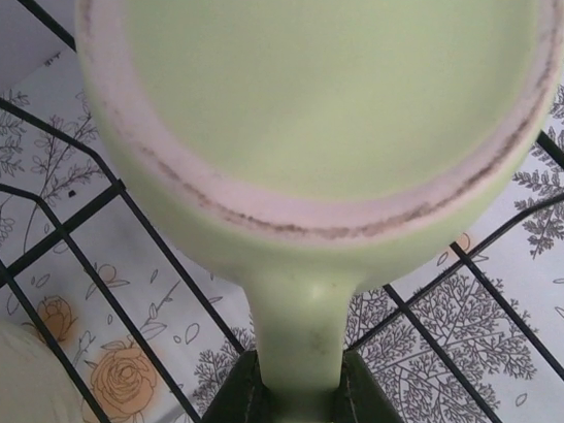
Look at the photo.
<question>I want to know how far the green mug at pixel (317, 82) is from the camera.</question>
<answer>~58 millimeters</answer>
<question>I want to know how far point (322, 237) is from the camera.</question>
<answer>~55 millimeters</answer>
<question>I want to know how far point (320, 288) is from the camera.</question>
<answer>~63 millimeters</answer>
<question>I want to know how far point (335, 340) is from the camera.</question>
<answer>~73 millimeters</answer>
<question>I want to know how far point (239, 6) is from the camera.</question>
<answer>~59 millimeters</answer>
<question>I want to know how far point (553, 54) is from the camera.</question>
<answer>~60 millimeters</answer>
